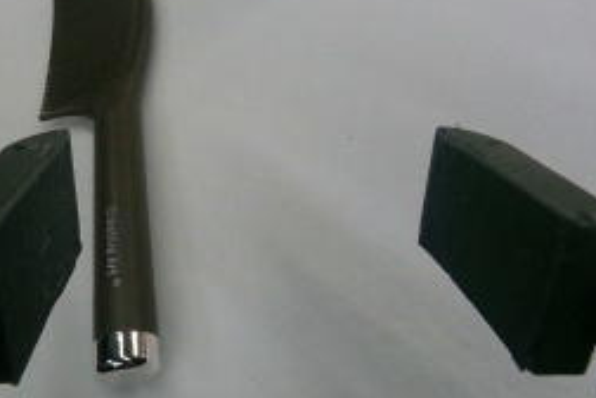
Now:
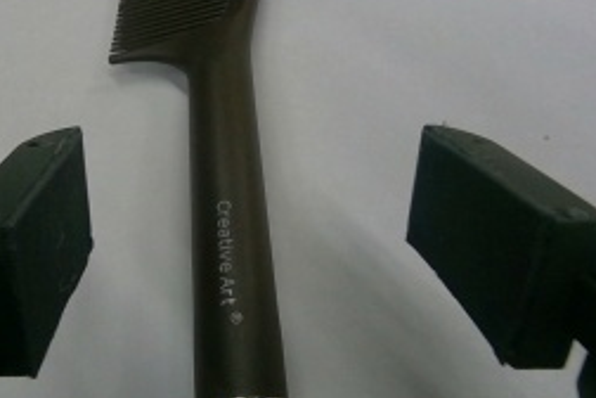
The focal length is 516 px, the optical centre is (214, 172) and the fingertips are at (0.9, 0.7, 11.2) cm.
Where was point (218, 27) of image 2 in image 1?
[115, 85]
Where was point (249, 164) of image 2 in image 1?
[132, 180]
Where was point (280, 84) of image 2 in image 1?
[165, 122]
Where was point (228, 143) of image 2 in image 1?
[116, 167]
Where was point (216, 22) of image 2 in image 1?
[114, 82]
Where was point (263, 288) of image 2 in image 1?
[142, 264]
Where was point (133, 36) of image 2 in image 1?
[56, 98]
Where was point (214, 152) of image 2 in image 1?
[106, 175]
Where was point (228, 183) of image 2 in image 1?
[116, 194]
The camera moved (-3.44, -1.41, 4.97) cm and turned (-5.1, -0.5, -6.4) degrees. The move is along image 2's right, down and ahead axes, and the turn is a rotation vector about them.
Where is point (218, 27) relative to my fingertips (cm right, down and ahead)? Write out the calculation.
Same point in image 1: (115, 85)
Lens distortion: small
Corrected for the turn = (115, 85) rotated by (5.1, 0.5, 6.4) degrees = (131, 27)
Parallax in x = 131 - 218 = -87 px
Pixels from centre = 131 - 214 = -83 px
Depth = (focal length · move right - pixels from centre · move ahead) / parallax = (516 · (-3.44) - (-83) · 4.97) / (-87) = (-1775.04 - (-412.51)) / (-87) = -1362.53 / (-87) = 15.7 cm
Right of the camera = (x - centre x) · depth / focal length = (218 - 214) · 15.7 / 516 = 0.1 cm
Down from the camera = (y - centre y) · depth / focal length = (27 - 172) · 15.7 / 516 = -4.4 cm
From the fingertips = (right, down, depth) - fingertips = (0.1, -4.4, 15.7) - (0.9, 0.7, 11.2) = (-0.8, -5.1, 4.5) cm
Between the fingers? no
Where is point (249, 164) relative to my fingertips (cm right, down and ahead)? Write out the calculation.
Same point in image 1: (132, 180)
Lens distortion: small
Corrected for the turn = (132, 180) rotated by (5.1, 0.5, 6.4) degrees = (139, 125)
Parallax in x = 139 - 249 = -110 px
Pixels from centre = 139 - 214 = -75 px
Depth = (focal length · move right - pixels from centre · move ahead) / parallax = (516 · (-3.44) - (-75) · 4.97) / (-110) = (-1775.04 - (-372.75)) / (-110) = -1402.29 / (-110) = 12.7 cm
Right of the camera = (x - centre x) · depth / focal length = (249 - 214) · 12.7 / 516 = 0.9 cm
Down from the camera = (y - centre y) · depth / focal length = (164 - 172) · 12.7 / 516 = -0.2 cm
From the fingertips = (right, down, depth) - fingertips = (0.9, -0.2, 12.7) - (0.9, 0.7, 11.2) = (0.0, -0.9, 1.5) cm
Between the fingers? no
